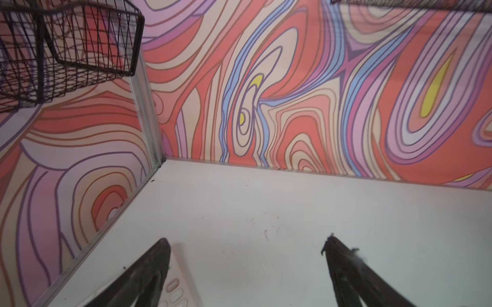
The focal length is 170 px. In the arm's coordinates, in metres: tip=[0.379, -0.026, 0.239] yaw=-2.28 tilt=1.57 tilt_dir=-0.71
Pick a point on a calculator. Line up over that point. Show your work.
Calculator: pixel (175, 289)
Going straight down, the gripper lands: below the image
Offset right in the image ~ -0.079 m
Offset up in the image ~ 0.069 m
Image right, in the arm's axes = (cos(yaw), sin(yaw)) = (cos(-2.28), sin(-2.28)) = (-0.651, -0.759)
Image up, in the arm's axes = (-sin(yaw), cos(yaw)) = (0.759, -0.651)
Move = offset right * image right + offset up * image up = -0.079 * (-0.651, -0.759) + 0.069 * (0.759, -0.651) = (0.104, 0.015) m
Goal = tip + move = (0.379, -0.026) + (0.104, 0.015) = (0.483, -0.011) m
Distance to move = sqrt(0.104**2 + 0.015**2) = 0.105 m
Lined up before moving (within 0.02 m)? 0.105 >= 0.02, so no
